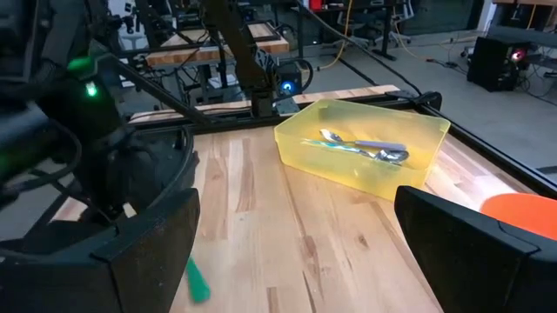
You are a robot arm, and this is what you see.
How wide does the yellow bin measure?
275 millimeters wide.
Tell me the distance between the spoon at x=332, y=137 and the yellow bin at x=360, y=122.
It comes to 75 millimeters.
